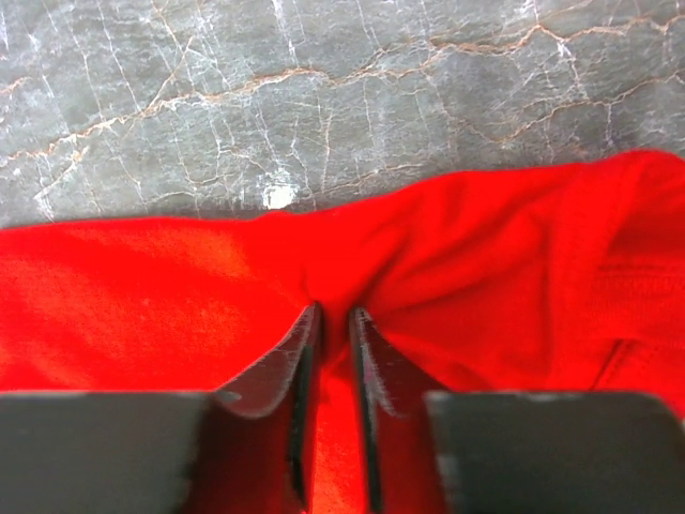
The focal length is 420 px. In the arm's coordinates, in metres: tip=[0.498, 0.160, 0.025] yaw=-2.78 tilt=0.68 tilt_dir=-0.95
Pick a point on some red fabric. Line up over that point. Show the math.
Red fabric: pixel (524, 278)
Going straight down, the gripper lands at: (335, 316)
Error right in the image ≈ 0.063 m
Error up in the image ≈ 0.017 m
Image right, in the arm's axes = (cos(yaw), sin(yaw)) = (cos(-2.78), sin(-2.78)) = (-0.935, -0.354)
Image up, in the arm's axes = (-sin(yaw), cos(yaw)) = (0.354, -0.935)
Move = error right × image right + error up × image up = 0.063 × (-0.935, -0.354) + 0.017 × (0.354, -0.935) = (-0.053, -0.038) m
Goal = tip + move = (0.498, 0.160) + (-0.053, -0.038) = (0.445, 0.122) m
Length of the move = √((-0.053)² + (-0.038)²) = 0.065 m
Lined up already (within 0.02 m)? 0.065 ≥ 0.02, so no
